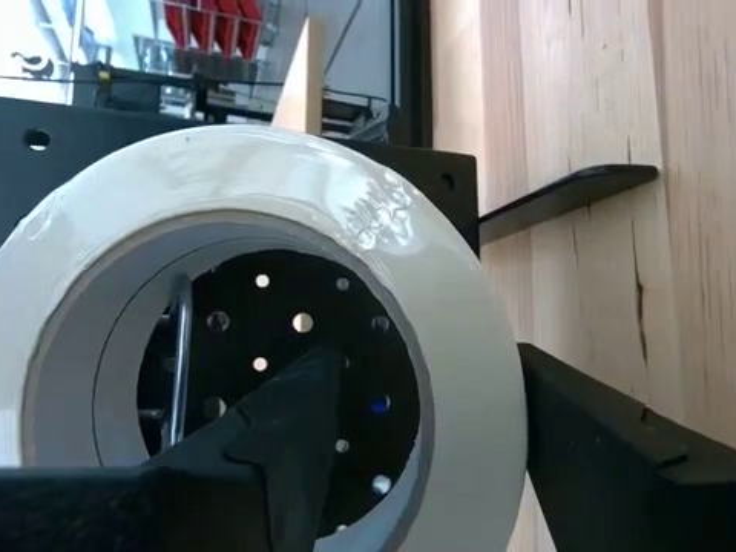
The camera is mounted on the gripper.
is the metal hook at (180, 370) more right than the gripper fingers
no

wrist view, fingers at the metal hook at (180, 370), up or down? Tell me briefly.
It's down.

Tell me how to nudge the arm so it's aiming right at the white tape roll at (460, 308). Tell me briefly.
Correction is 3 millimetres right and 22 millimetres up.

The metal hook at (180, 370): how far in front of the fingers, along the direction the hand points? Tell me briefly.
The metal hook at (180, 370) is 17 millimetres ahead.

